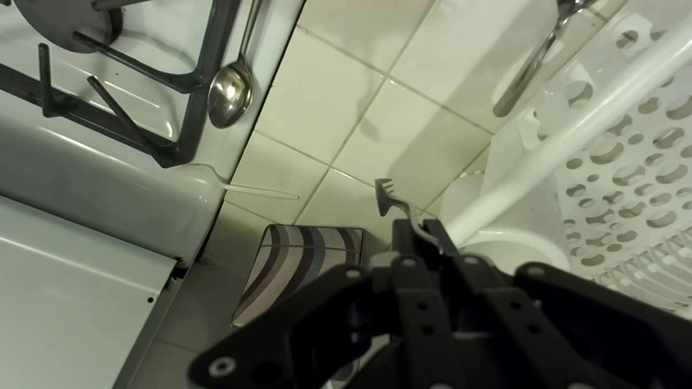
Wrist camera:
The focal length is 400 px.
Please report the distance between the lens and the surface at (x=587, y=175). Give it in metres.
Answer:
Close to 0.351 metres.
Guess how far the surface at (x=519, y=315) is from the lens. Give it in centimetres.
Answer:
About 9.4 centimetres from the camera.
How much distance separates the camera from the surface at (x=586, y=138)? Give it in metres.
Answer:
Somewhere near 0.210 metres.
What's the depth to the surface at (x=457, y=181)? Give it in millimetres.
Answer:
The depth is 386 millimetres.
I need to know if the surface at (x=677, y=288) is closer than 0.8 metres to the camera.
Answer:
yes
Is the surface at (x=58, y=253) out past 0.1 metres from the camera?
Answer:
yes
